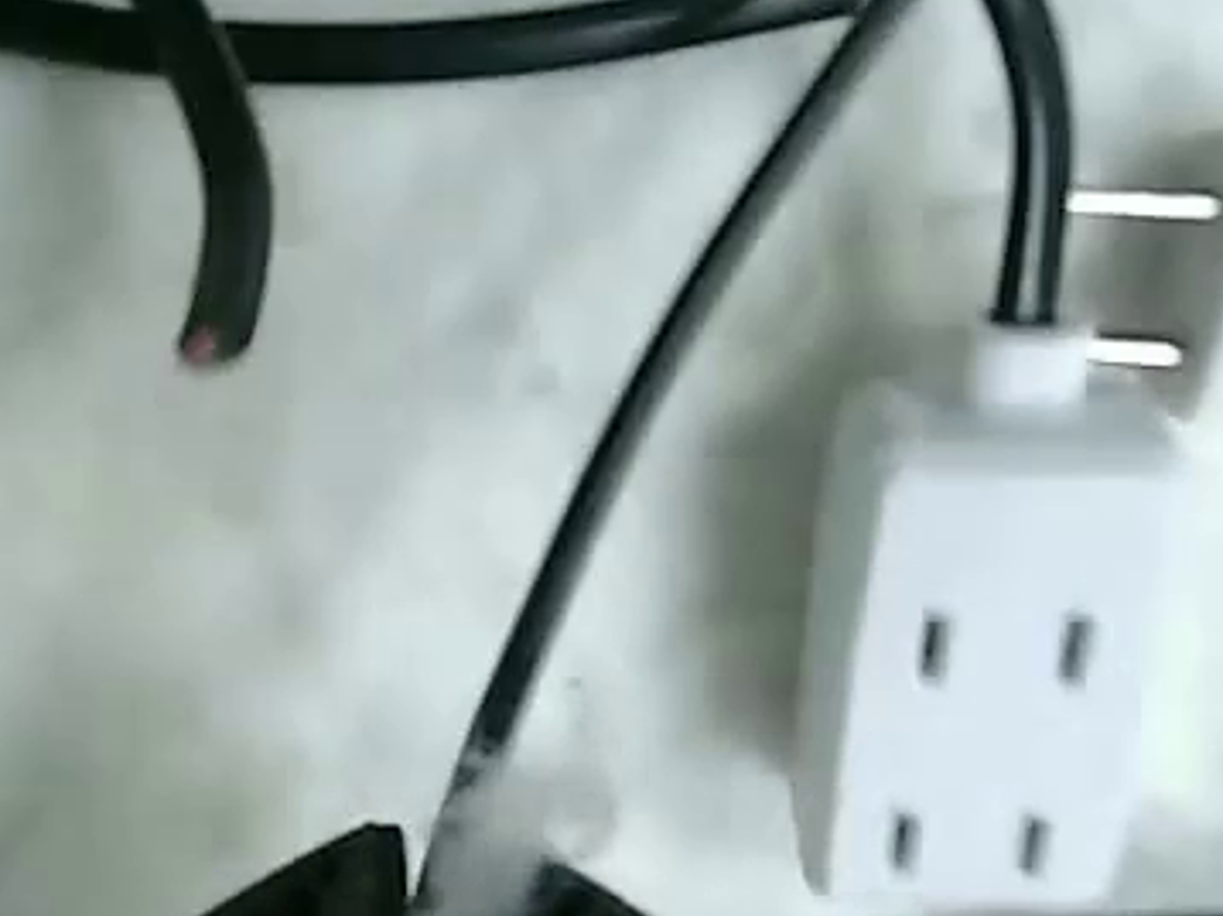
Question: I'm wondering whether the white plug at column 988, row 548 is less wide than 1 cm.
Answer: no

